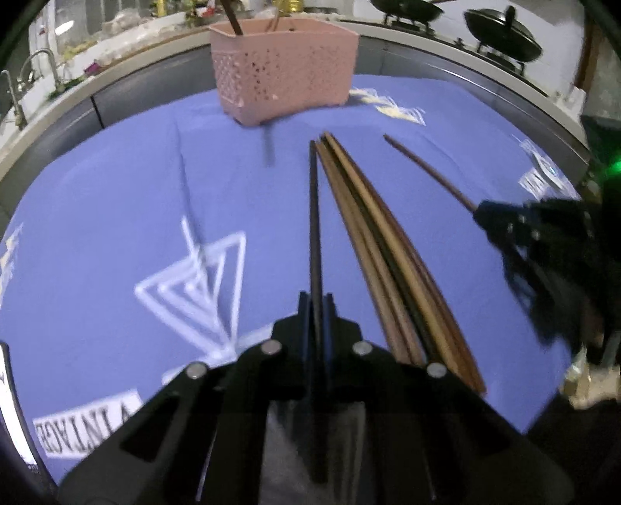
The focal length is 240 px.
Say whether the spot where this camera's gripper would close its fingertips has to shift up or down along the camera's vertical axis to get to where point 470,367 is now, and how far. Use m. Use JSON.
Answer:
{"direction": "down", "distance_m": 0.037}

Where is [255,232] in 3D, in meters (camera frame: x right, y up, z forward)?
(-0.038, 0.009, 0.152)

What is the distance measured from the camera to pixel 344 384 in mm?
64

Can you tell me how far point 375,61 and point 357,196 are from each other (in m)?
0.732

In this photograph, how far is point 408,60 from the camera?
0.533 m

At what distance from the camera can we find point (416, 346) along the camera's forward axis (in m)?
0.114

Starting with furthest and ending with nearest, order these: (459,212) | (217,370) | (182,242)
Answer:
1. (459,212)
2. (182,242)
3. (217,370)

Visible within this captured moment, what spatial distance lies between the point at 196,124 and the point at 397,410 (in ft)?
1.014

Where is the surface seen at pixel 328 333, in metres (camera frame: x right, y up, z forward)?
(0.005, -0.034, 0.089)

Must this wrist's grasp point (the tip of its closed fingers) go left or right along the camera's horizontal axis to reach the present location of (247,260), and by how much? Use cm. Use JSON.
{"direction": "left", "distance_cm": 4.0}

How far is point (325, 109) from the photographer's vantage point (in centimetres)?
25.9

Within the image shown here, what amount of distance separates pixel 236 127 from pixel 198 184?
0.096 meters

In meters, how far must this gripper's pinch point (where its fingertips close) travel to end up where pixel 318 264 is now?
0.026

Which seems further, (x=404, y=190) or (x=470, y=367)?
(x=404, y=190)

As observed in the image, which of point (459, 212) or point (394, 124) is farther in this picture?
point (394, 124)

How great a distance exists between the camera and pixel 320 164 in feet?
0.644

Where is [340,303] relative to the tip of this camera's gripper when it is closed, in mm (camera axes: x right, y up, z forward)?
(15, 3, 0)

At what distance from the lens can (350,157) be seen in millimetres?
203

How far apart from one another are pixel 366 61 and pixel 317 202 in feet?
2.491

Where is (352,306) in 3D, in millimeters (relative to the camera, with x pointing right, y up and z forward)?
(21, -34, 130)

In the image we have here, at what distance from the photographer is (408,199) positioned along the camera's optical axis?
0.181 meters

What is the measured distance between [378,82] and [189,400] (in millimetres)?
530

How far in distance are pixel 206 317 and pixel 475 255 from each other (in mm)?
191

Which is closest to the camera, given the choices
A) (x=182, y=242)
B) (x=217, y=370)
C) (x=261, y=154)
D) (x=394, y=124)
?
(x=217, y=370)

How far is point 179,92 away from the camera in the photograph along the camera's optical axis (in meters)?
0.503

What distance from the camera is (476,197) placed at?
0.194 m

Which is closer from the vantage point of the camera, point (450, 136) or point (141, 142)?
point (141, 142)
